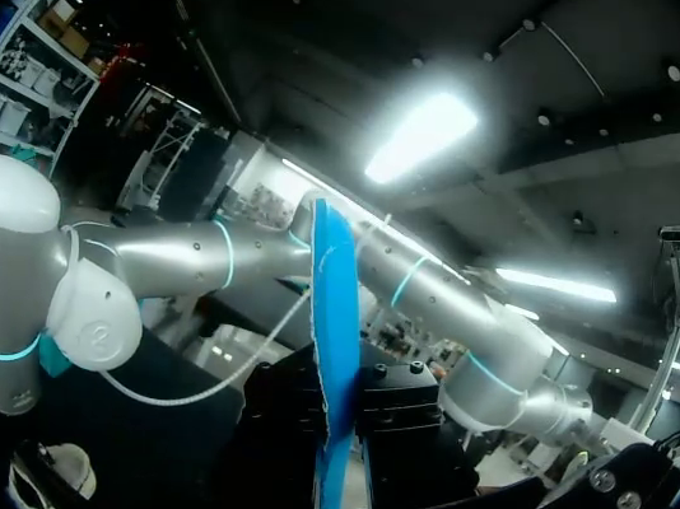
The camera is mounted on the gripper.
What's the z-distance of the surface at (157, 233) from the camera (inches)?
It's roughly 10.0 inches from the lens.
What's the z-distance of the surface at (521, 404) from the camera (inches)?
It's roughly 11.5 inches from the lens.
What's the z-distance of the surface at (136, 251) from the camera (inches)?
It's roughly 9.1 inches from the lens.
What's the z-distance of the surface at (330, 116) from the camera (inches)?
It's roughly 154.8 inches from the lens.
